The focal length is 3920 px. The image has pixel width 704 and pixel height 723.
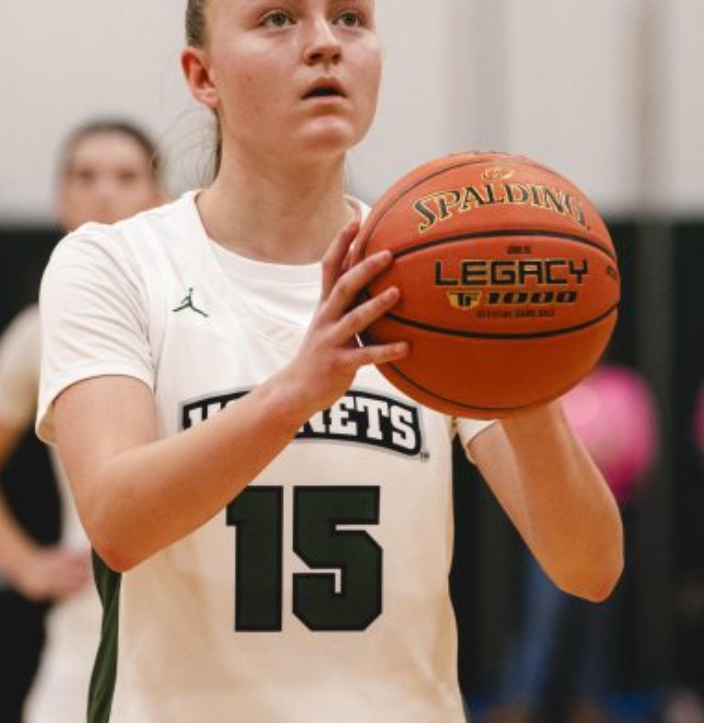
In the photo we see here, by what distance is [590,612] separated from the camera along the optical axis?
18.8m

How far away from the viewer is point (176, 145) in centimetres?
665

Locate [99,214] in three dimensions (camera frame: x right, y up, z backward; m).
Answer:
(-0.58, 0.34, -9.04)

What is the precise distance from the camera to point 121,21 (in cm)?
1979

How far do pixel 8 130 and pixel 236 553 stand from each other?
48.9ft

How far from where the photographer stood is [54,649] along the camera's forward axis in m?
8.47

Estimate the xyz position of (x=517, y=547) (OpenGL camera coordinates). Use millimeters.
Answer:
(814, -914, -19298)

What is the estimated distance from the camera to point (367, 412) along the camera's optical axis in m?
5.04

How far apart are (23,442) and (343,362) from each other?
1467 centimetres

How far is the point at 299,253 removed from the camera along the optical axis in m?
5.26

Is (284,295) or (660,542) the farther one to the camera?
(660,542)

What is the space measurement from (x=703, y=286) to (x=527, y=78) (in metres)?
1.38

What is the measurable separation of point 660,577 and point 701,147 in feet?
7.34

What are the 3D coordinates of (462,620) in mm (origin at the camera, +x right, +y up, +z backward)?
(538, -1262, -19196)

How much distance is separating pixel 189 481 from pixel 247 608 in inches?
21.1

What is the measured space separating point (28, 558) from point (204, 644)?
4507 mm

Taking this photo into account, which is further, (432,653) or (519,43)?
(519,43)

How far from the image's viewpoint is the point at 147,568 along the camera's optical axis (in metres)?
4.92

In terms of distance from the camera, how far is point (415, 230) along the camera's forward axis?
14.6ft

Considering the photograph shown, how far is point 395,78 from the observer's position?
1981 centimetres

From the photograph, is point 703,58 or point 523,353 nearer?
point 523,353
